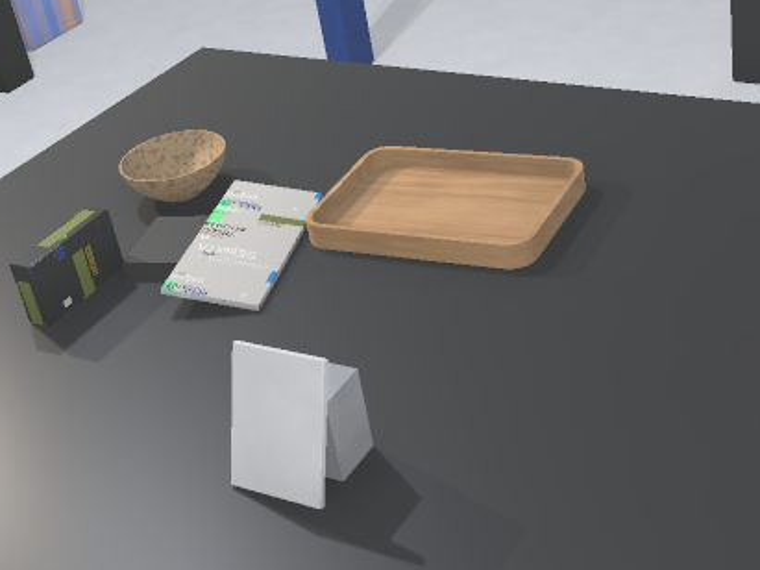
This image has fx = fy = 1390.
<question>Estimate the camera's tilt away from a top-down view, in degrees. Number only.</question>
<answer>59</answer>
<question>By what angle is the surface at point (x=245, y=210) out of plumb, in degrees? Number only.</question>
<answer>79</answer>
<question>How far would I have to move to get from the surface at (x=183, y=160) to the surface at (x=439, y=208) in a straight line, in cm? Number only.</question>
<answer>25</answer>
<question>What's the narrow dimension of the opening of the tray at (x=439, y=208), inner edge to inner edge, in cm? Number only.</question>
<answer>12</answer>
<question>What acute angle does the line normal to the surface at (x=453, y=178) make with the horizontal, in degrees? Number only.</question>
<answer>88</answer>
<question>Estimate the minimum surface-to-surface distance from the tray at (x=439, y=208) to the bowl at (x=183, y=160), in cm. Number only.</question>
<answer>11</answer>
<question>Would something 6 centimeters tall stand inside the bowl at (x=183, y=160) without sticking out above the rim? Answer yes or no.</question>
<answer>no</answer>
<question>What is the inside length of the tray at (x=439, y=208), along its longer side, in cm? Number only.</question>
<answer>17</answer>
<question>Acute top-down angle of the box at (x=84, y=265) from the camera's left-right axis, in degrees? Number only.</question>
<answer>60</answer>
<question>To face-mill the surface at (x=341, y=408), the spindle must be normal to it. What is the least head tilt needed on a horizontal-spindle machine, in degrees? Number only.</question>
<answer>0</answer>
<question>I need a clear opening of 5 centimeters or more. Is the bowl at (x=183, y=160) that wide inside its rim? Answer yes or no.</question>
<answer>yes</answer>
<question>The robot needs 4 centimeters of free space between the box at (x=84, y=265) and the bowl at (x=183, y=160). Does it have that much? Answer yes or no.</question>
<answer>yes</answer>
